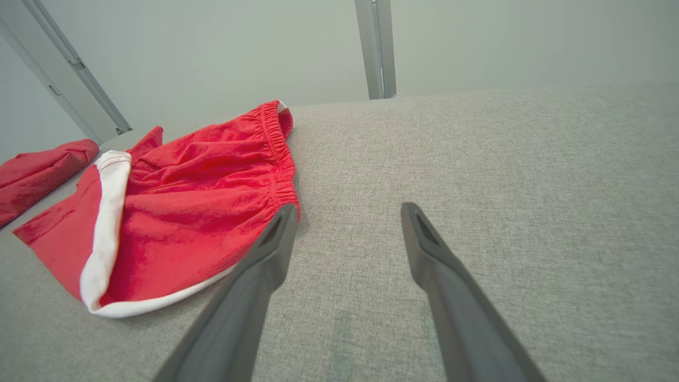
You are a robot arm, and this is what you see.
How far do you reckon the point at [166, 292] is from the point at [93, 241]? [inches]

3.7 inches

From the viewpoint of this shot, is the point at [166, 292] under 5 inches away? (Y/N)

N

Give the depth of the point at [207, 243] relative to the camera. [inches]

7.7 inches

